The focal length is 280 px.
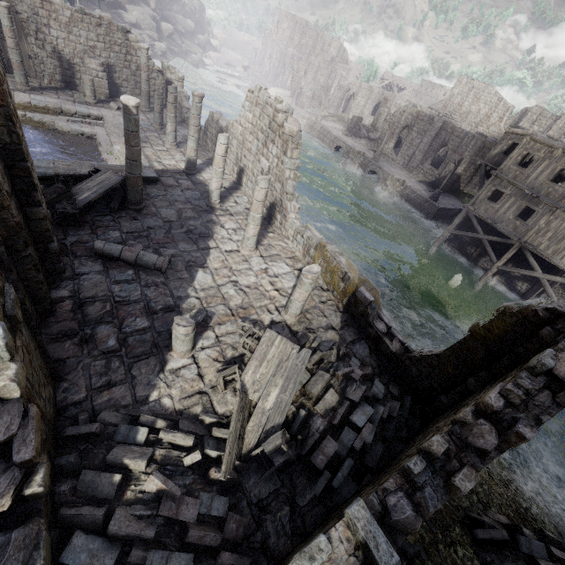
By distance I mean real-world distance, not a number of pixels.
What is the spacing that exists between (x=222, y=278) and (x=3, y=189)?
20.0 feet

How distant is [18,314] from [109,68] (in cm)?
2465

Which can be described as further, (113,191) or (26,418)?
(113,191)

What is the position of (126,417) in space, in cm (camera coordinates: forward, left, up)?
(617, 340, -294)

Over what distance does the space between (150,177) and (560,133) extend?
6488 cm

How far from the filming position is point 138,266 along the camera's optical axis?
31.2 ft

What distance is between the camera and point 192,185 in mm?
14672

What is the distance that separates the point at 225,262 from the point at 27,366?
728 cm

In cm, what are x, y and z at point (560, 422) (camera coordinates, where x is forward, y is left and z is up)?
(1435, -1410, -711)

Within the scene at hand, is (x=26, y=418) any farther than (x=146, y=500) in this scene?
No

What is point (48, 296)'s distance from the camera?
276 inches

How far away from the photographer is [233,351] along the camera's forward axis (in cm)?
830

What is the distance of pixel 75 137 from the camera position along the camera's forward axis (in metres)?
15.6

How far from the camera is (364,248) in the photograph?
22.8 m

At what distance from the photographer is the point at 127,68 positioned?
832 inches

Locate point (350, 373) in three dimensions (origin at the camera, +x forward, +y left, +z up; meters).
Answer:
(8.10, -1.94, -2.62)

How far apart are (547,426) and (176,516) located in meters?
17.6

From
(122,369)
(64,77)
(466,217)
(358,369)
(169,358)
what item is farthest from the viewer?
(466,217)

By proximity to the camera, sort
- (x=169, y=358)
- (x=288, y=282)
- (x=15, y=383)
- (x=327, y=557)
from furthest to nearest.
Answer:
(x=288, y=282) → (x=169, y=358) → (x=327, y=557) → (x=15, y=383)

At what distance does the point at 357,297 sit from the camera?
1055 centimetres

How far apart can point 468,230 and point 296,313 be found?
2293 centimetres

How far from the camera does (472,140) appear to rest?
3145 cm

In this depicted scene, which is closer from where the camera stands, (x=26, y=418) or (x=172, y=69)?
(x=26, y=418)
